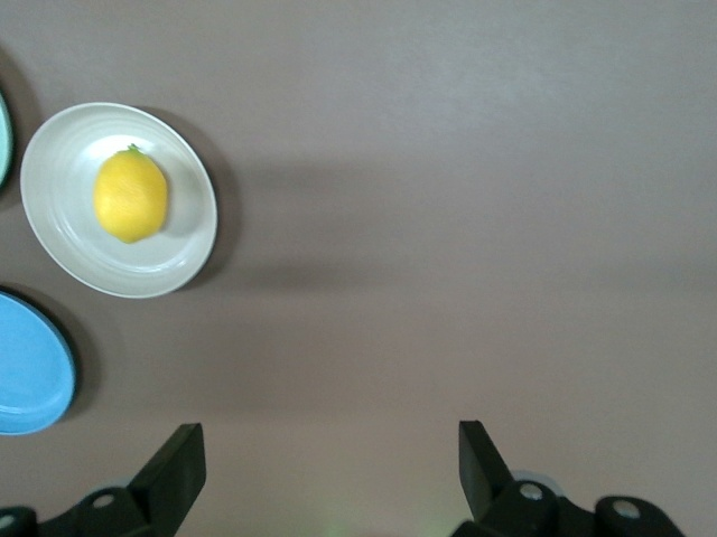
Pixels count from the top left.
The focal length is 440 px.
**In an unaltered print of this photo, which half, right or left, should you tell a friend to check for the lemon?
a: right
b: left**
b

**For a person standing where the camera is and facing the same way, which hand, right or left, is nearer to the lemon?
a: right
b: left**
b

